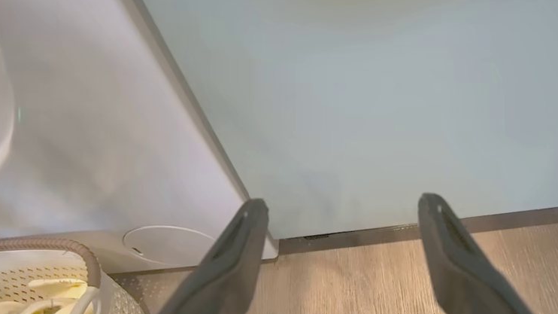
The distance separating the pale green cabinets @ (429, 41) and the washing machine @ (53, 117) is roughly 269 millimetres.
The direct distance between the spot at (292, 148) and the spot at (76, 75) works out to 156 millimetres.
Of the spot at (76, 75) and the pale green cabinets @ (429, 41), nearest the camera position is the pale green cabinets @ (429, 41).
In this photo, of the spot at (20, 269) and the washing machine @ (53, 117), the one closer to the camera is the washing machine @ (53, 117).
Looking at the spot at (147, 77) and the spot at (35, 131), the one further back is the spot at (35, 131).
